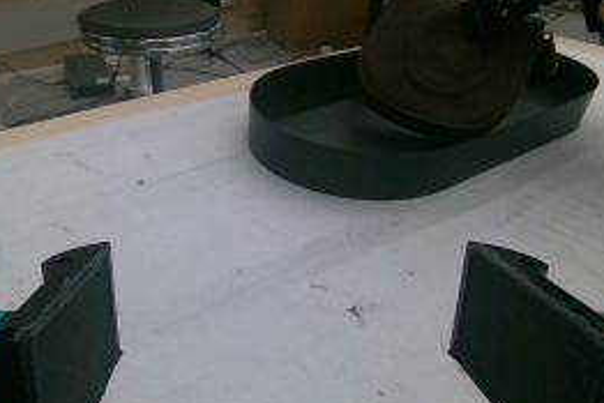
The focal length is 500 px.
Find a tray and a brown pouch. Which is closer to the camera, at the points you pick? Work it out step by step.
Tray: pixel (413, 171), depth ≈ 28.2 cm
Brown pouch: pixel (443, 79), depth ≈ 31.5 cm
Compare the depths: 28.2 < 31.5
Closer: tray
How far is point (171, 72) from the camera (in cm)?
220.3
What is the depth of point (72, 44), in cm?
219.1
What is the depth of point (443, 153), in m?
0.28
